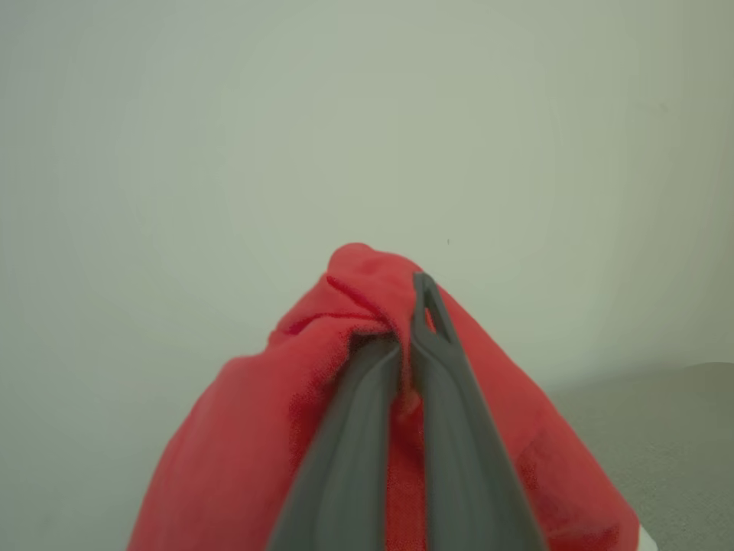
Please compare the spot at pixel x=463, y=222 and the spot at pixel x=112, y=224 and say which is nearer to the camera.

The closer one is the spot at pixel x=112, y=224.

Depth to the spot at pixel x=79, y=183, please. Roughly is fine.

About 0.40 metres.

Depth reading at the spot at pixel x=704, y=353? Roughly is fine.

Approximately 0.66 metres.

Check: the spot at pixel x=21, y=370 nearer than 0.8 metres to camera? (yes/no)

Yes.

Camera-to-spot at pixel x=343, y=143 range? Roughly is fine.

0.43 metres.

How much distance separates the camera from the spot at pixel x=56, y=272? Roughly is fine.

Roughly 0.43 metres from the viewpoint.

